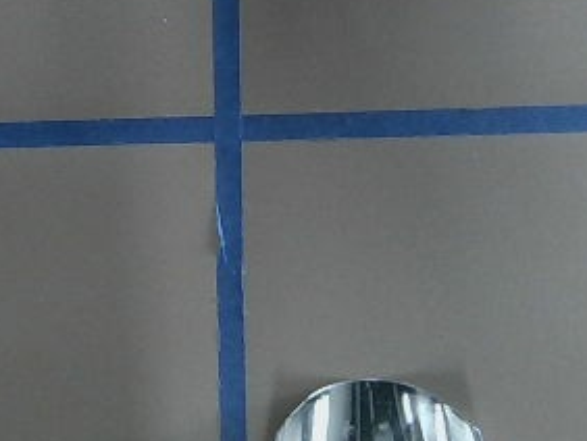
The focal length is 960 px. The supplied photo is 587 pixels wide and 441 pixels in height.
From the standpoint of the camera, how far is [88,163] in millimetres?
356

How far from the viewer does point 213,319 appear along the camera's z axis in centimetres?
35.8

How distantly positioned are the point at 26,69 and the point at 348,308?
0.15 metres

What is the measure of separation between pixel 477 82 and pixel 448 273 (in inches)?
2.79

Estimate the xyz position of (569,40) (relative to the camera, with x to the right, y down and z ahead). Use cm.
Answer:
(10.0, -6.6, 36.2)

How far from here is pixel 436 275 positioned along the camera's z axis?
0.36 m

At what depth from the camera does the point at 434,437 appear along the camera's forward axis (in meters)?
0.35

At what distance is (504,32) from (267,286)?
0.13m

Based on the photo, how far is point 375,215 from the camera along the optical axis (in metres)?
0.36

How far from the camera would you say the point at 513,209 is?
362 mm

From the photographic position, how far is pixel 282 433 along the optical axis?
0.35 meters

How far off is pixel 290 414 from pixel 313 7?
5.96 inches

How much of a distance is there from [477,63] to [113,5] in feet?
0.45

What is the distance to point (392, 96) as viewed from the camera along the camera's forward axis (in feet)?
1.18

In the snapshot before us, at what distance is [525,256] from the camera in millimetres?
363

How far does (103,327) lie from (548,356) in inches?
6.44

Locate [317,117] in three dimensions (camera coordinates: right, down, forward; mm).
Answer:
(9, -38, 359)

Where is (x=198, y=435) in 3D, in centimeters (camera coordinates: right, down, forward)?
(-3.5, 8.0, 35.9)
